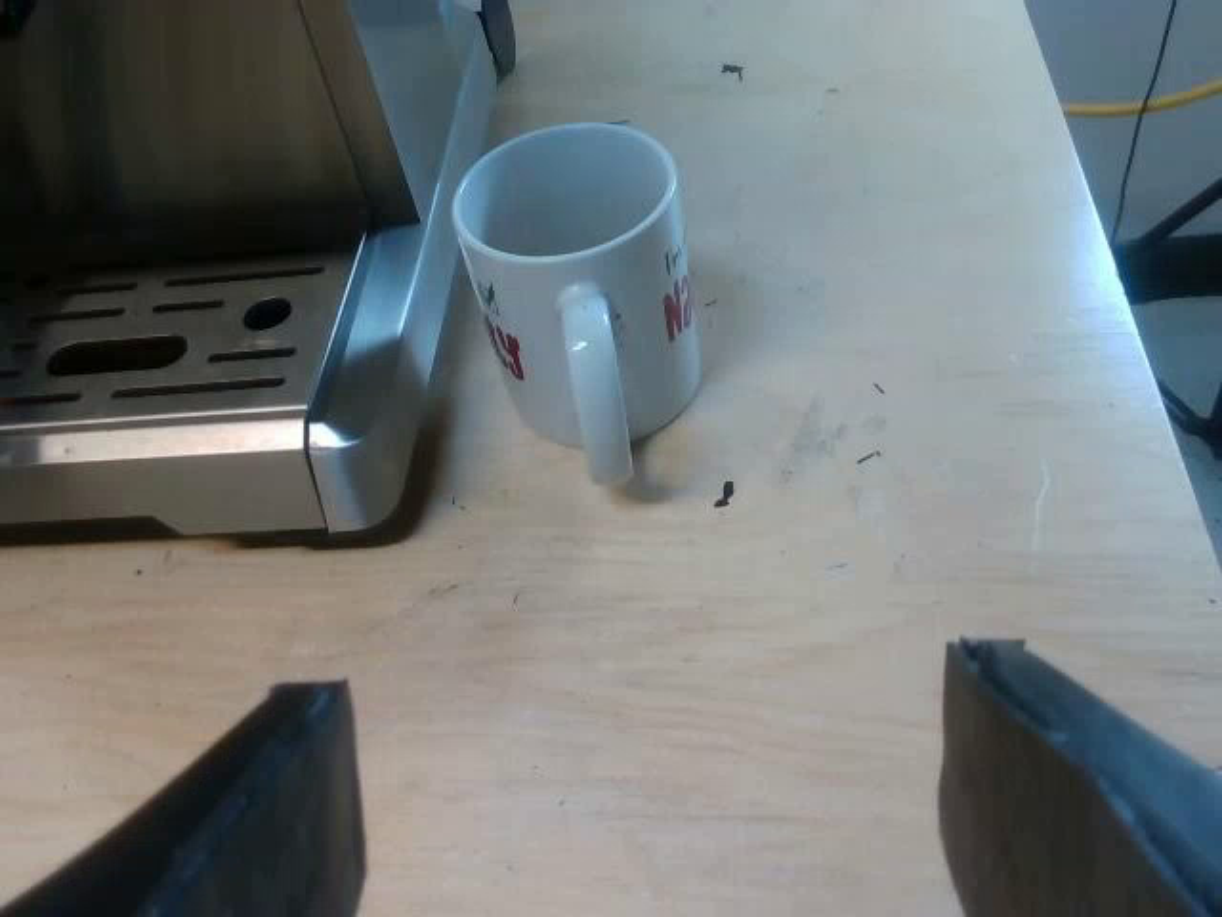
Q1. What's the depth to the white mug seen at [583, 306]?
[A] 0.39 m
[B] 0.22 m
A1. A

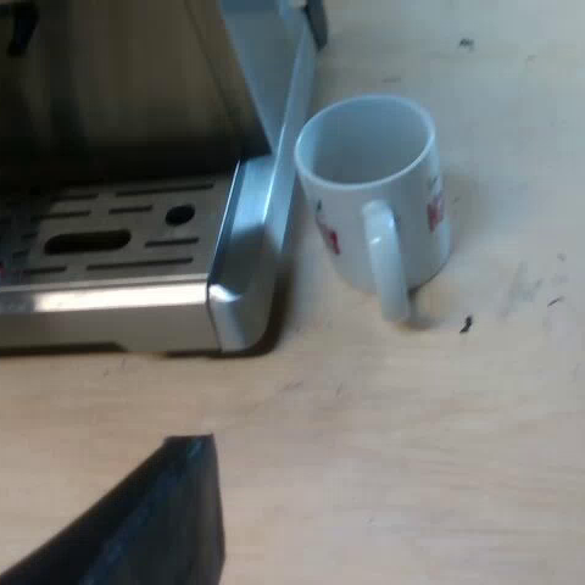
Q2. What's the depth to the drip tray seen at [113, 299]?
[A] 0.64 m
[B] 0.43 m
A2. B

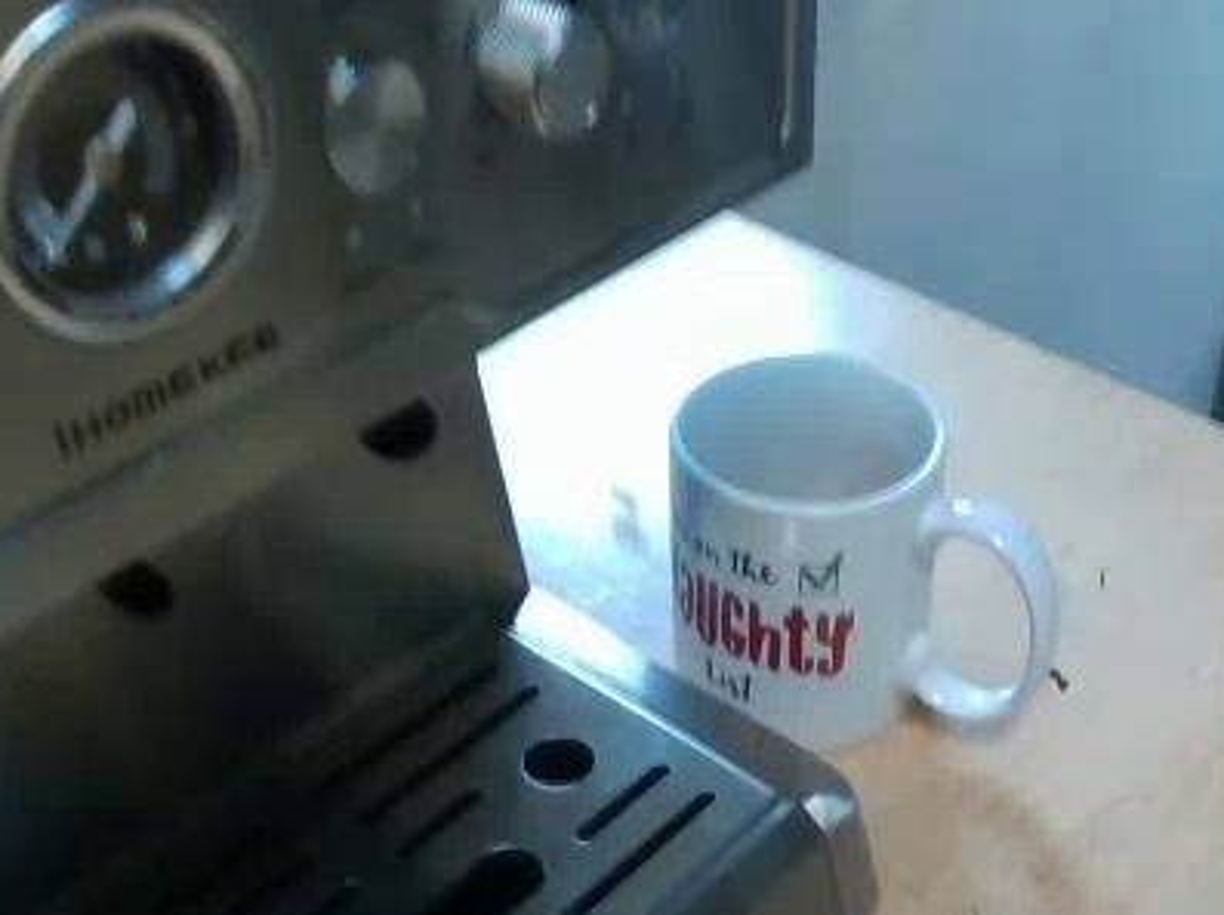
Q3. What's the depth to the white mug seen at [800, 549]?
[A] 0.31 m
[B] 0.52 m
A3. B

